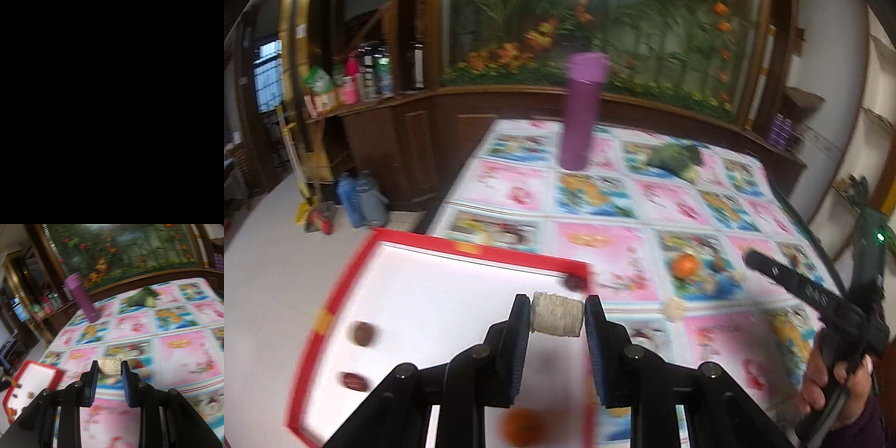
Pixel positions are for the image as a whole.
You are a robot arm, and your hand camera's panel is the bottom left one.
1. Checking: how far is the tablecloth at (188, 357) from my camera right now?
170 millimeters
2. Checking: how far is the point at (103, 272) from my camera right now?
1150 millimeters
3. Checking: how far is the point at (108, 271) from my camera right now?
1152 millimeters
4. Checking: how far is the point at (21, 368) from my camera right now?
325 millimeters
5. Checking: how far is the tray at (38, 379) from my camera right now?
277 millimeters
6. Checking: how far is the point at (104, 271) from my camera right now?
1136 millimeters
